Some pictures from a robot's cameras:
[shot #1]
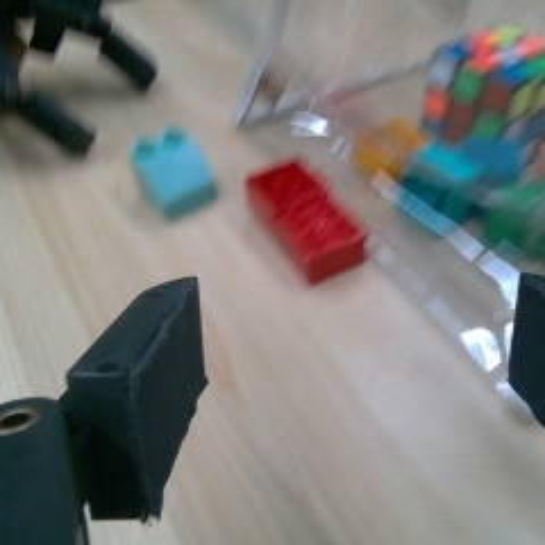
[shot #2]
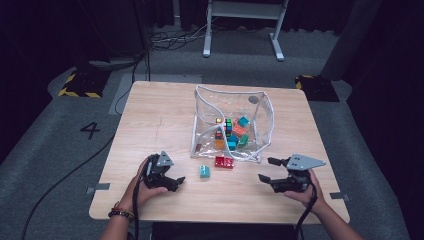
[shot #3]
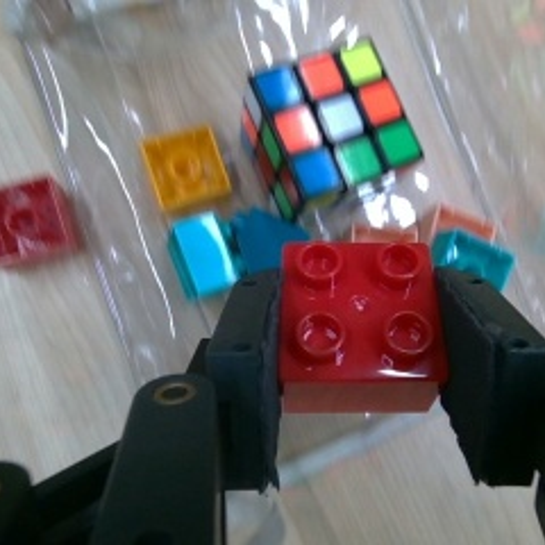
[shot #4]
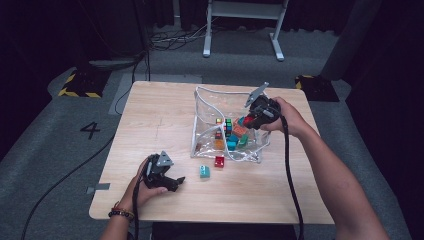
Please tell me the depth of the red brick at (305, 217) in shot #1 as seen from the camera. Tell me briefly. About 22.7 centimetres from the camera.
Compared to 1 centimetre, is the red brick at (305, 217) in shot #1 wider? yes
